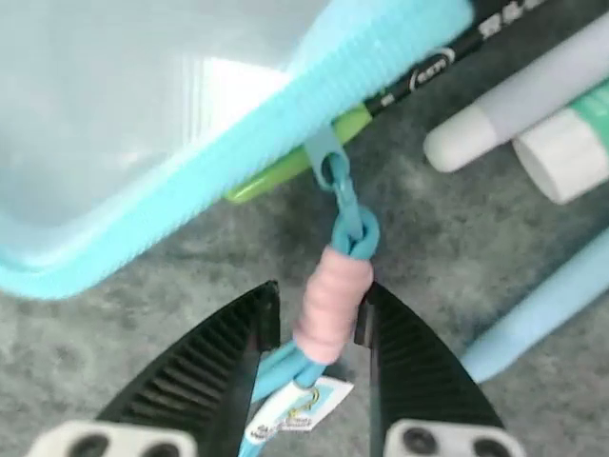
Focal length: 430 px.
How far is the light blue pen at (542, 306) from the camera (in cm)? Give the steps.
Real size ≈ 1.3 cm
Edge pixels: (531, 293), (559, 326)
Size in pixels = √((559 − 531)² + (326 − 293)²) = 43 px
Depth = focal length × real size ÷ size in pixels = 430 × 1.3 ÷ 43 = 13.0 cm
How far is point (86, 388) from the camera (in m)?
0.150
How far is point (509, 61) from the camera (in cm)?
10.2
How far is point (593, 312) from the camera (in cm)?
13.0
